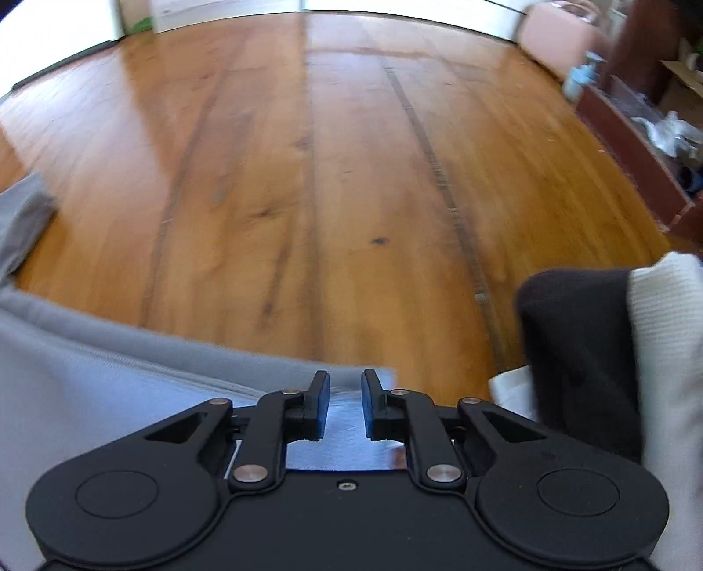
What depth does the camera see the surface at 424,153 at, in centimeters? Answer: 34.0 centimeters.
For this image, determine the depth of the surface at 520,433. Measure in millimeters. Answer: 72 millimeters.
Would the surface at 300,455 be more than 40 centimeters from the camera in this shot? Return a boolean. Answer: False
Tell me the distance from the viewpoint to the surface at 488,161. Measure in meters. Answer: 0.348 meters.
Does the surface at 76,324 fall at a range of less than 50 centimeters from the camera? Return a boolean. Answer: True
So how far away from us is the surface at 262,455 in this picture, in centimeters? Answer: 6.2 centimeters.
